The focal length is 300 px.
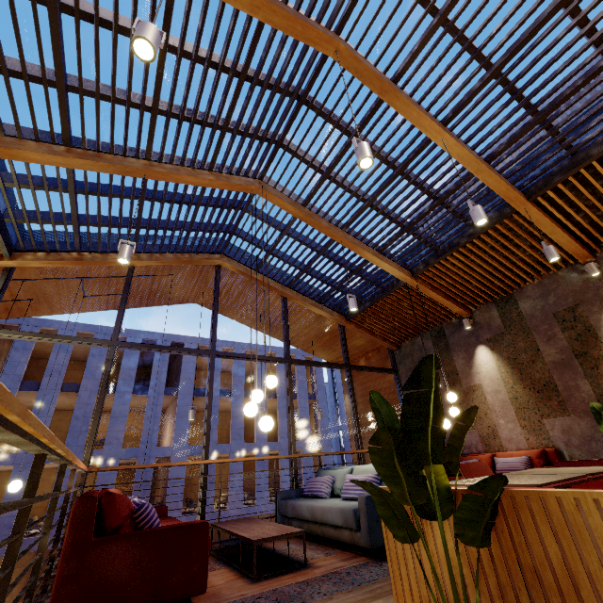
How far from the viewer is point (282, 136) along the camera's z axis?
5.37 meters

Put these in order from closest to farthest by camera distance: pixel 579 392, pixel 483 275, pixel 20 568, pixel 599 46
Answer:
pixel 599 46 < pixel 579 392 < pixel 483 275 < pixel 20 568

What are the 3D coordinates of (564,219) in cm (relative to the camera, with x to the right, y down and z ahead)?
(486, -152, 557)

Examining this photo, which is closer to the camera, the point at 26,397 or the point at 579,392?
the point at 579,392

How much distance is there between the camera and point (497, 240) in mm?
6398

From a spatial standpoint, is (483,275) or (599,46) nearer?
(599,46)

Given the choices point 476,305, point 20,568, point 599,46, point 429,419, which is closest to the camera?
point 429,419

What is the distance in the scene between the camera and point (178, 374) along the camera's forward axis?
23703 mm

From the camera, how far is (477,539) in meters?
1.17

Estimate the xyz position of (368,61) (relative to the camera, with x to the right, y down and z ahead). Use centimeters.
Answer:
(97, -344, 432)

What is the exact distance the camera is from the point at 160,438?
25953mm

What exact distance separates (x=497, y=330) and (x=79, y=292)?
10.6 meters

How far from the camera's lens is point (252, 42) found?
3920 millimetres

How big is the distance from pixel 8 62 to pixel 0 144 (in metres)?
0.98

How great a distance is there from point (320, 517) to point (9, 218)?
22.7 feet

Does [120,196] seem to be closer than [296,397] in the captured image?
Yes

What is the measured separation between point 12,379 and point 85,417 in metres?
4.60

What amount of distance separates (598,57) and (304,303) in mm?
29352

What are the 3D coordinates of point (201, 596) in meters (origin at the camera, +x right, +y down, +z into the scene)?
(-0.89, 2.61, 2.66)

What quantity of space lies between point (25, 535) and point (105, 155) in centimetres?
2246

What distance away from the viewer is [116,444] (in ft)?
62.1

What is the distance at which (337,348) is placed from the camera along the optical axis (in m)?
11.3

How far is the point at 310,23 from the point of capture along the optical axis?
3807 millimetres
